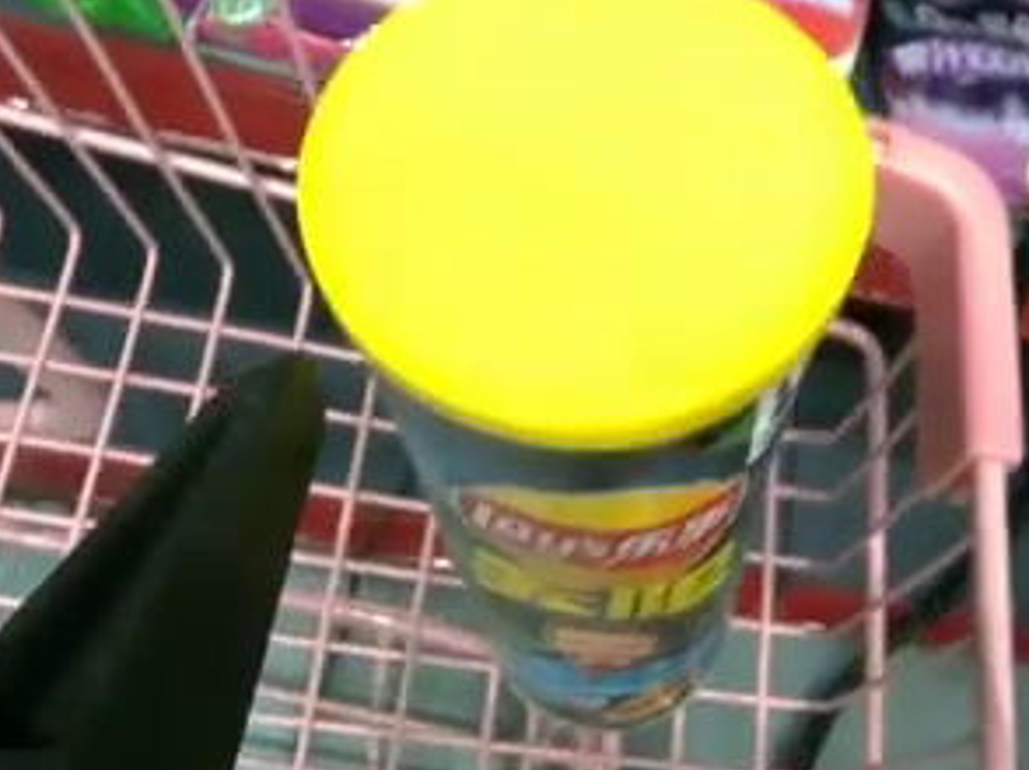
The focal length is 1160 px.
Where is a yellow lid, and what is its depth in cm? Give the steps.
Pixel: (589, 166)
Edges: (299, 201), (873, 201)
Size in the image = 873 - 299 = 574 px
Actual size ≈ 6.9 cm
Depth = focal length · actual size / size in the image = 1160 · 6.9 / 574 = 13.9 cm
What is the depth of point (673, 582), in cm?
19.2
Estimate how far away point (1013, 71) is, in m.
0.544
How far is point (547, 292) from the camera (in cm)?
13.4
